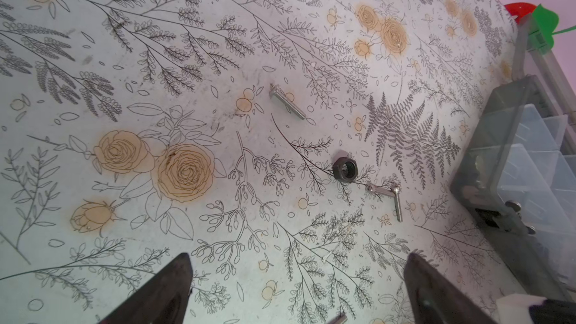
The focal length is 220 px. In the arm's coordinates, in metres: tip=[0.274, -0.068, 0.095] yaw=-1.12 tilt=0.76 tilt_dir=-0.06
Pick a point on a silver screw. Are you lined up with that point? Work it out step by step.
Silver screw: pixel (277, 92)
Spot straight below the gripper: (255, 224)
Offset right in the image: about 0.013 m
Offset up in the image: about 0.103 m
Image right, in the arm's axes = (cos(yaw), sin(yaw)) = (cos(-1.12), sin(-1.12)) = (0.436, -0.900)
Image up, in the arm's axes = (-sin(yaw), cos(yaw)) = (0.900, 0.436)
Move = offset right * image right + offset up * image up = 0.013 * (0.436, -0.900) + 0.103 * (0.900, 0.436) = (0.098, 0.033) m
New position = tip + move = (0.274, -0.068) + (0.098, 0.033) = (0.372, -0.035) m
Distance to move = sqrt(0.098^2 + 0.033^2) = 0.103 m
Lined up (within 0.02 m)? 0.103 >= 0.02, so no
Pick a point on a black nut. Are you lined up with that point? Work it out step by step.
Black nut: pixel (344, 168)
Spot straight below the gripper: (255, 224)
Offset right in the image: about 0.082 m
Offset up in the image: about 0.043 m
Image right, in the arm's axes = (cos(yaw), sin(yaw)) = (cos(-1.12), sin(-1.12)) = (0.436, -0.900)
Image up, in the arm's axes = (-sin(yaw), cos(yaw)) = (0.900, 0.436)
Move = offset right * image right + offset up * image up = 0.082 * (0.436, -0.900) + 0.043 * (0.900, 0.436) = (0.074, -0.055) m
New position = tip + move = (0.274, -0.068) + (0.074, -0.055) = (0.348, -0.123) m
Distance to move = sqrt(0.074^2 + (-0.055)^2) = 0.092 m
Lined up (within 0.02 m)? 0.092 >= 0.02, so no
